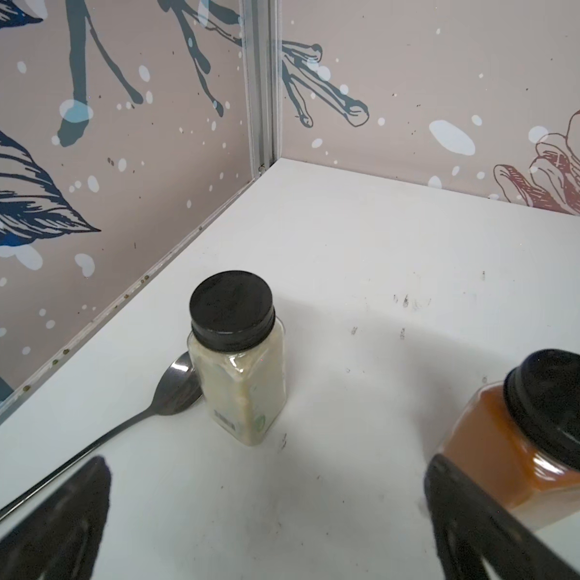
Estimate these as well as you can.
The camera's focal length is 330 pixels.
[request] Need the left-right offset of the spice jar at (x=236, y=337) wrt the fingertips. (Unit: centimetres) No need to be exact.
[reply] 1 centimeter to the left
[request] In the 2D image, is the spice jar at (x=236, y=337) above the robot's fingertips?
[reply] Yes
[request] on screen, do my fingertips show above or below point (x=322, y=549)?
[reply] Above
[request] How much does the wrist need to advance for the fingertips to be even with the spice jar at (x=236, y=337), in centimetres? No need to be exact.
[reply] Approx. 6 centimeters
